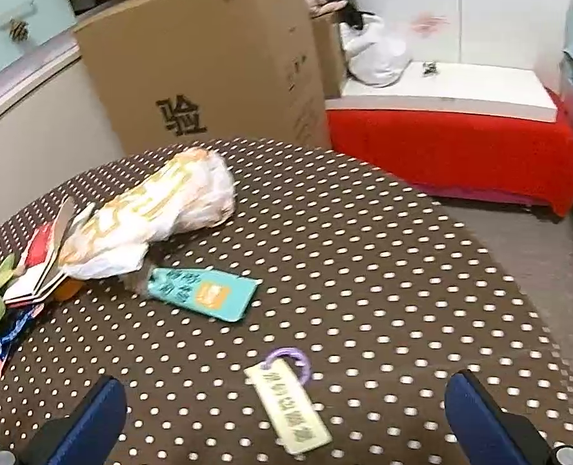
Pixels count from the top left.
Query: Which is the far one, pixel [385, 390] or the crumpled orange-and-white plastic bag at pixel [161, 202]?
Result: crumpled orange-and-white plastic bag at pixel [161, 202]
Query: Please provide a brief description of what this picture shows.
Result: The picture shows a dark brown table covering with a pattern of pale dots, on which lie a crumpled plastic bag, a teal item and a small pale label-like item with a purple loop, with a cardboard box behind them.
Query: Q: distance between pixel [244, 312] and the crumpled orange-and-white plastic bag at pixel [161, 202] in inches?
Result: 3.5
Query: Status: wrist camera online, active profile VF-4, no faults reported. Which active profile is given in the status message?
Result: The active profile is VF-4.
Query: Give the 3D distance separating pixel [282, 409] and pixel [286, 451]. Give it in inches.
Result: 0.8
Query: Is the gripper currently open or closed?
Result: The gripper is open.
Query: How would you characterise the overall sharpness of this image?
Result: Somewhat soft, with limited fine detail
